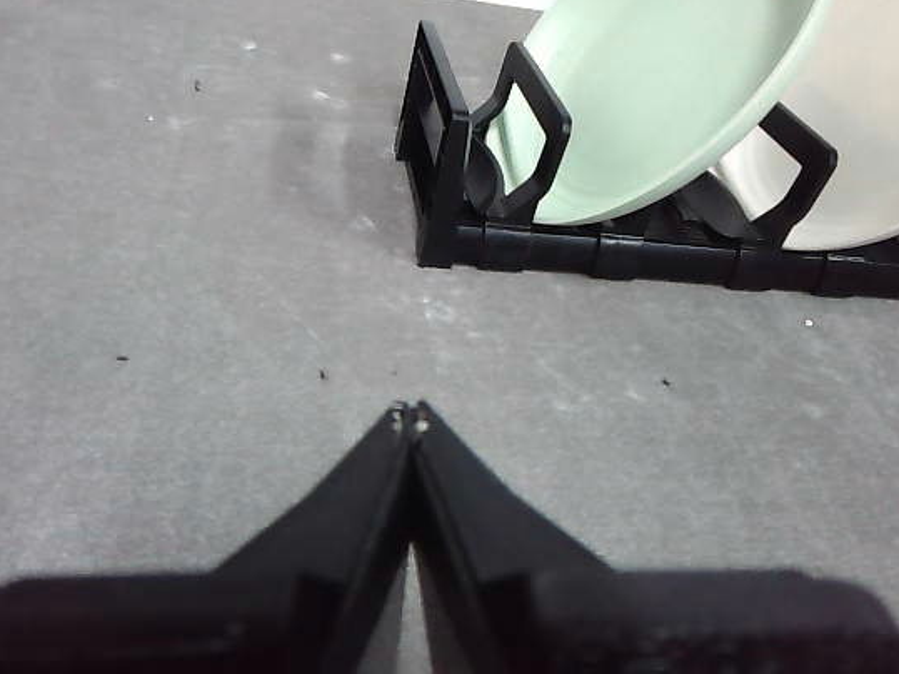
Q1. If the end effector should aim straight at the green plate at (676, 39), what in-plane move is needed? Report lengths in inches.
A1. 5.3 inches right, then 1.9 inches up.

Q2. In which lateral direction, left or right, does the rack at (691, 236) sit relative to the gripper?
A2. Right.

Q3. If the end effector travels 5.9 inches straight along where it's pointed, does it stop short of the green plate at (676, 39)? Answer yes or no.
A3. Yes.

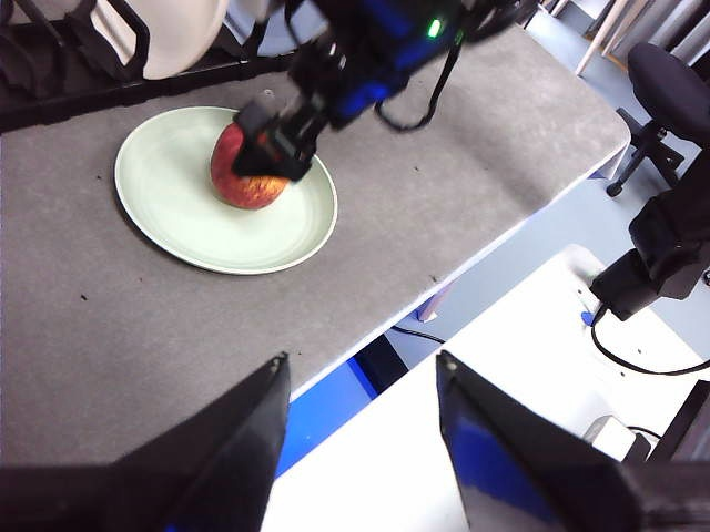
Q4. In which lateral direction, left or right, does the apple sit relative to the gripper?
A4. Left.

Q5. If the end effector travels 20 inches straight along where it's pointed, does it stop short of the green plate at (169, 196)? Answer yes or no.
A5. No.

